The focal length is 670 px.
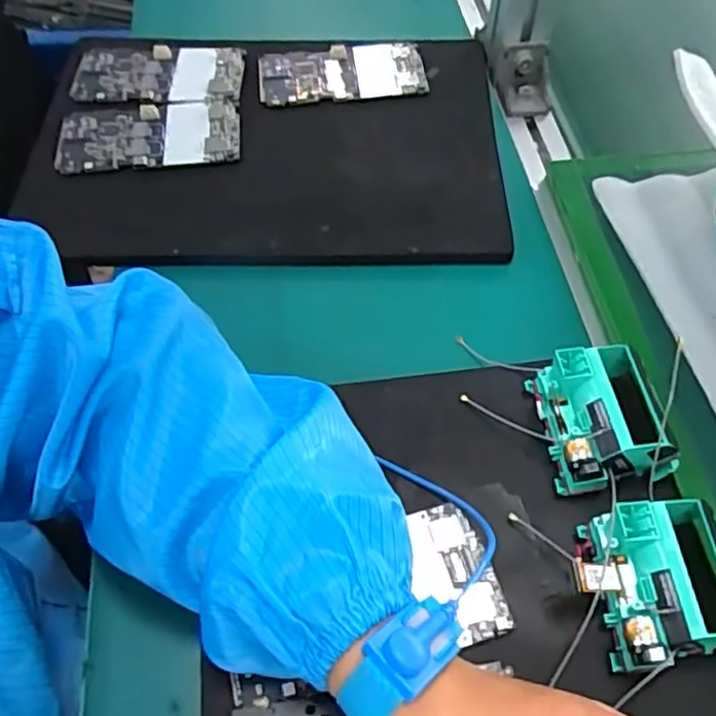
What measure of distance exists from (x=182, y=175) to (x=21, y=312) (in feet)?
0.725

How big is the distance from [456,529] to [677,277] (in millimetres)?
216

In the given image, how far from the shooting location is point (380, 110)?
0.524 metres

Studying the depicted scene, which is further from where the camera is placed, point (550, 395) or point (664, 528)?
point (550, 395)

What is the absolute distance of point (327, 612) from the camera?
0.254 meters

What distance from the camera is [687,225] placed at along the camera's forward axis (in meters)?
0.429

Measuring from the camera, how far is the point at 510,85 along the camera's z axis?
54.2 centimetres

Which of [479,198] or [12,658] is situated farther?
[479,198]

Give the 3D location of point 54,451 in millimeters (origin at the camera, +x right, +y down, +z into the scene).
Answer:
(-132, 41, 292)

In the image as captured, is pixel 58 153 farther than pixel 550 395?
Yes

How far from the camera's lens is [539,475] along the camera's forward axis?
0.352m

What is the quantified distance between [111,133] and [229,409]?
305 millimetres

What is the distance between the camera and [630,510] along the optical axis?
306 millimetres

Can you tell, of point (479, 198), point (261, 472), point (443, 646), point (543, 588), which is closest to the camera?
point (443, 646)

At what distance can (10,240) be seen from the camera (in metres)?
0.293

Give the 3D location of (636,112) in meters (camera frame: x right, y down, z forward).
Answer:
(0.298, -0.262, 0.715)

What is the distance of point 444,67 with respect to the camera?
549 millimetres

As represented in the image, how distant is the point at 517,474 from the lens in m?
0.353

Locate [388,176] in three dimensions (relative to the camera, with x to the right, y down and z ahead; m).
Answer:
(0.022, -0.132, 0.489)

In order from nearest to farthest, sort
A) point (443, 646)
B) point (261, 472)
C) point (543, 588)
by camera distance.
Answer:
1. point (443, 646)
2. point (261, 472)
3. point (543, 588)

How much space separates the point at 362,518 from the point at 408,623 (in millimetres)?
45

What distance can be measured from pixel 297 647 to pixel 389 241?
28.0cm

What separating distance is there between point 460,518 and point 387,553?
0.238 feet
